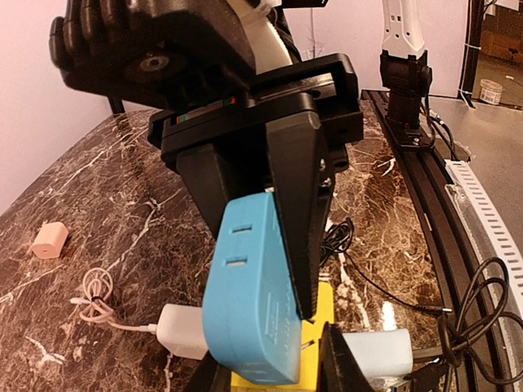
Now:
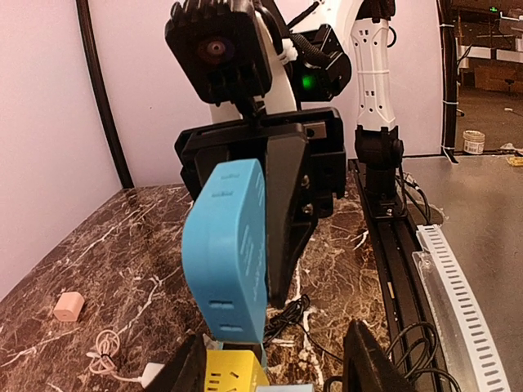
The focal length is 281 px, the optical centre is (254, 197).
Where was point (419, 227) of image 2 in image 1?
[447, 161]
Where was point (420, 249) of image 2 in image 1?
[452, 182]
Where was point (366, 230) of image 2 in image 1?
[393, 158]
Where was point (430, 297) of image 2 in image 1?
[470, 233]
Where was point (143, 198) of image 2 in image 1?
[136, 121]
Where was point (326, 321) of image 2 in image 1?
[364, 251]
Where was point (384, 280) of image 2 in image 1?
[420, 210]
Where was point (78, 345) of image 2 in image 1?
[61, 286]
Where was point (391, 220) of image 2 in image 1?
[418, 151]
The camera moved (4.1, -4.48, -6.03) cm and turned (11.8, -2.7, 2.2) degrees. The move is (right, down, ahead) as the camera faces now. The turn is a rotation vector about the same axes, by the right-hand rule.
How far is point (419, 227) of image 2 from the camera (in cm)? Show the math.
In image 1: (447, 161)
Lens distortion: too large to triangulate
Estimated depth: about 42.3 cm
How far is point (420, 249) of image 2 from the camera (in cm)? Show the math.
In image 1: (452, 182)
Lens distortion: too large to triangulate
Estimated depth: about 37.7 cm
